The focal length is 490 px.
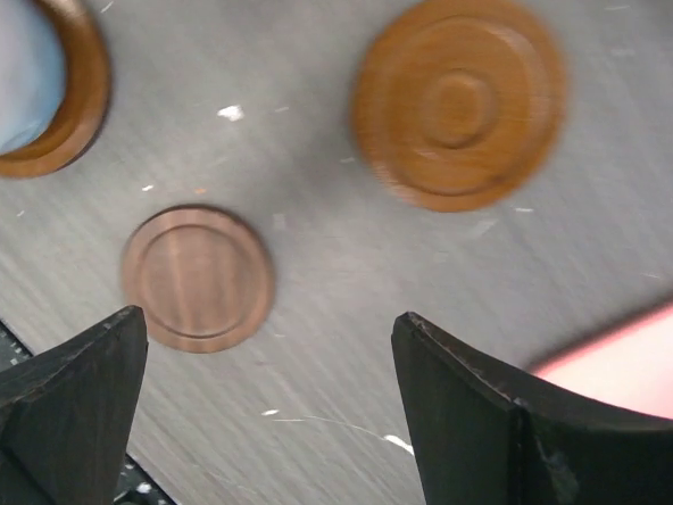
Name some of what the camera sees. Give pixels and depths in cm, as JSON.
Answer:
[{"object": "reddish-brown round wooden coaster", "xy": [457, 99], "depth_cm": 26.5}]

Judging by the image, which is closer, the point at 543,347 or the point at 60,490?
the point at 60,490

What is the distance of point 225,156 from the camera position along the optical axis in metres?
0.269

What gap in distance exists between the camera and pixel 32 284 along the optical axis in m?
0.278

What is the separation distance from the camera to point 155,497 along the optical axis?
12.77 inches

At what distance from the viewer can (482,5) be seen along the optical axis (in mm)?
253

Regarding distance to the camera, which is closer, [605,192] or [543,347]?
[605,192]

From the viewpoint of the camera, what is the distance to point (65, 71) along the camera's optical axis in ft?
0.785

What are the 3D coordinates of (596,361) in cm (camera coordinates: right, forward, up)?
(15.7, 31.7, -6.6)

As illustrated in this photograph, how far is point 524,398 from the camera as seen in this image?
8.1 centimetres

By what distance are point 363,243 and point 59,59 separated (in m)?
0.188

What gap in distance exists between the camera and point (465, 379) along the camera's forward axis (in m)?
0.095

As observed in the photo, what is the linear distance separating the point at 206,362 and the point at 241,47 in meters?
0.185

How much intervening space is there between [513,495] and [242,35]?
24.4 cm

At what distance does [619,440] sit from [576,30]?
0.880 ft

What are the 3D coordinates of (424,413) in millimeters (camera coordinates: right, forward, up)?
(21, 120, -38)

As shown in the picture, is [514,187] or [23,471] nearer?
[23,471]

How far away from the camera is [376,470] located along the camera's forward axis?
0.331 m
